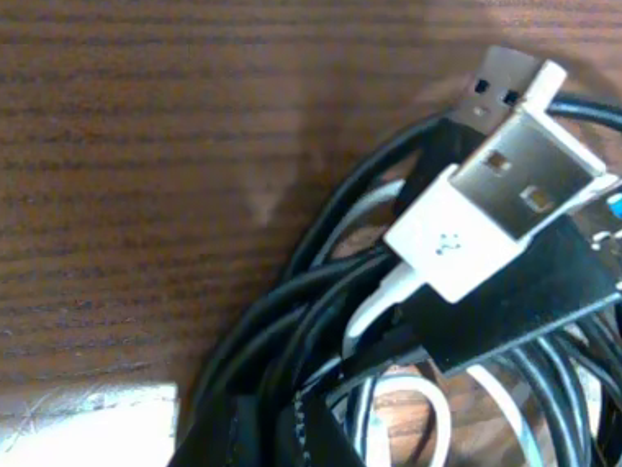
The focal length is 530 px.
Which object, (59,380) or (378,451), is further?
(378,451)

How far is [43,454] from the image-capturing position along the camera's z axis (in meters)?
0.09

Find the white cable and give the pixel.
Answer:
(444, 243)

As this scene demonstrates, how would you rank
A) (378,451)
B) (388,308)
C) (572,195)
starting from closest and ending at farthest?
(572,195)
(388,308)
(378,451)

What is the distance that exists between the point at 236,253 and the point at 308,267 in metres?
0.01

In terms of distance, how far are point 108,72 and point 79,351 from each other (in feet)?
0.16

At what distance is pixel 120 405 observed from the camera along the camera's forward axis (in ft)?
0.32

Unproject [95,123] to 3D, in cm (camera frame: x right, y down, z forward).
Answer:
(-3.5, -1.8, 8.4)

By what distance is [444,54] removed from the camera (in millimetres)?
107

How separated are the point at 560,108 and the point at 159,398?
9.7 cm

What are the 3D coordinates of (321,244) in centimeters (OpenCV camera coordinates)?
(0.2, 0.2, 10.2)

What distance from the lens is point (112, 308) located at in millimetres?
93

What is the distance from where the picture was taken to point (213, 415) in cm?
8.0

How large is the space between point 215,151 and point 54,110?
2.7 centimetres

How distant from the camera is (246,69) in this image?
9.2 cm

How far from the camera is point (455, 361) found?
8.8cm

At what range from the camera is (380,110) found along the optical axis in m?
0.10

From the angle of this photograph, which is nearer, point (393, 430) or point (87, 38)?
point (87, 38)
